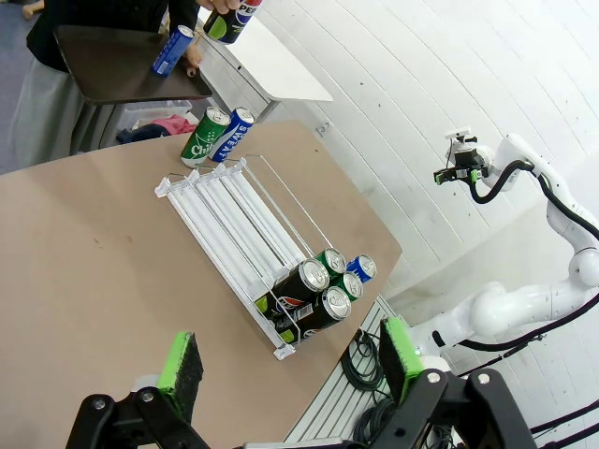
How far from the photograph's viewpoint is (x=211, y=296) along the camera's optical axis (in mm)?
547

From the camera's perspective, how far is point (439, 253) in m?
2.030

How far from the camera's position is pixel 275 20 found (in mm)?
2032

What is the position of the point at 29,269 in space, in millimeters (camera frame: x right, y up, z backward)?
(-367, -57, -357)

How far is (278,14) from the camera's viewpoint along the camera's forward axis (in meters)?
2.009

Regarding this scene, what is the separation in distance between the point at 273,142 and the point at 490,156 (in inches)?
24.32

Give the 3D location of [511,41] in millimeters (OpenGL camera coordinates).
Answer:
(1169, 1024, -1395)

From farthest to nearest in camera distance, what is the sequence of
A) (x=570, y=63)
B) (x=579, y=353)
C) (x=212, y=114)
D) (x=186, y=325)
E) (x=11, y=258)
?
(x=579, y=353)
(x=570, y=63)
(x=212, y=114)
(x=186, y=325)
(x=11, y=258)

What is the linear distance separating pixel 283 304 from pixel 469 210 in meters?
1.691

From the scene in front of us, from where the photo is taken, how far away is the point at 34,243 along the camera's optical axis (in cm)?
37.9

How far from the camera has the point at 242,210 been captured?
0.704m

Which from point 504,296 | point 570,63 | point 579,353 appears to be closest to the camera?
point 504,296

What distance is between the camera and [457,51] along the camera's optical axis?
1571mm

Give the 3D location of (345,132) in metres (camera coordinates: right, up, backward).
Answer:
(0.300, 0.605, -2.072)

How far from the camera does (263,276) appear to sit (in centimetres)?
63.9

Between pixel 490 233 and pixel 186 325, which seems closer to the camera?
pixel 186 325

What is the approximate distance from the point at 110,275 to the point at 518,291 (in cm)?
96.2

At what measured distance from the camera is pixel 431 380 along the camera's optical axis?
99mm

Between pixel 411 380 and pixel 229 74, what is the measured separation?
2626mm

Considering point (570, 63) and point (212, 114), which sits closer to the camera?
point (212, 114)

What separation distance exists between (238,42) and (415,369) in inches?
56.87

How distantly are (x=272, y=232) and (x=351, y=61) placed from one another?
63.32 inches

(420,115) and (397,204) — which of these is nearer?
(420,115)
